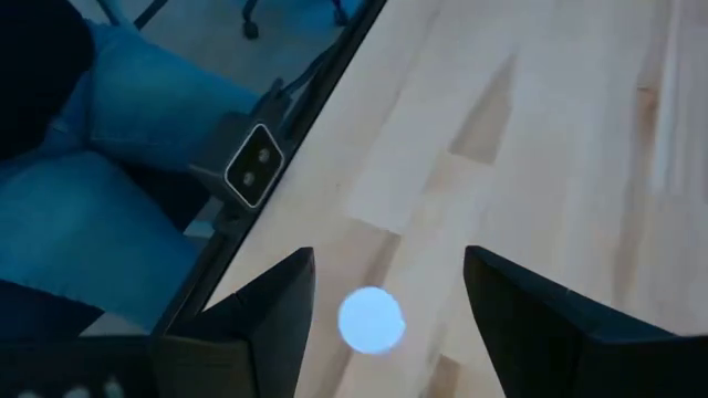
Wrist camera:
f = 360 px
<question>Depth-wise, the spot at pixel column 451, row 243 or the spot at pixel column 479, row 76: which comes first?
Options: the spot at pixel column 451, row 243 | the spot at pixel column 479, row 76</question>
<answer>the spot at pixel column 451, row 243</answer>
<question>Could you estimate how far the spot at pixel column 528, row 257 is from the camera?
Options: 8.4 inches | 33.9 inches | 16.9 inches | 4.2 inches</question>
<answer>8.4 inches</answer>
<question>camera to the spot at pixel column 405, row 338 distance pls
Options: 7.9 inches | 13.9 inches</question>
<answer>7.9 inches</answer>
<question>Say the depth of the spot at pixel column 528, row 102.
Options: 4.7 inches | 10.3 inches | 49.3 inches | 22.5 inches</question>
<answer>10.3 inches</answer>
<question>The spot at pixel column 387, row 263: more than 14 inches from the lens or not?
Options: Yes | No</question>
<answer>No</answer>
<question>How far into the scene is the spot at pixel column 561, row 330, counting from the camera?
Options: 2.5 inches | 1.3 inches</question>
<answer>2.5 inches</answer>
